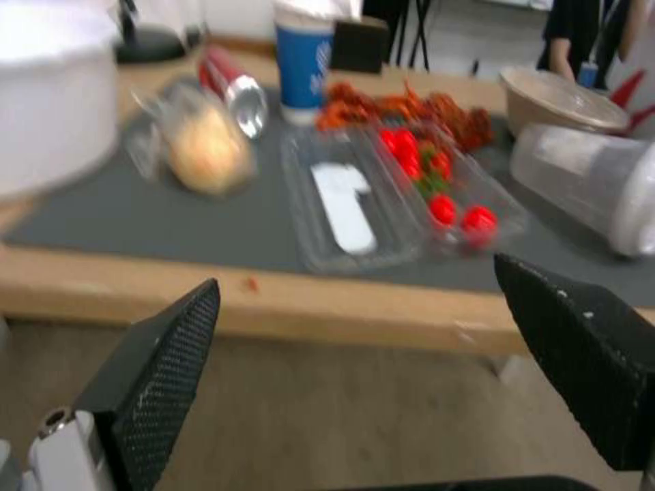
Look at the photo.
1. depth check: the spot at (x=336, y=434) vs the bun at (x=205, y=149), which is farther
the spot at (x=336, y=434)
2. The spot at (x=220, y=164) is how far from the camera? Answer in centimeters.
around 31.4 cm
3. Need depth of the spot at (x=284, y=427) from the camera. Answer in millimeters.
around 974 mm
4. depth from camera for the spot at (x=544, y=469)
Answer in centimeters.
around 101.6 cm
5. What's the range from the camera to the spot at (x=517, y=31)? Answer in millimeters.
around 2790 mm
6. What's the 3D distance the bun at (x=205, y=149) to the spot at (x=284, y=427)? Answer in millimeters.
around 805 mm
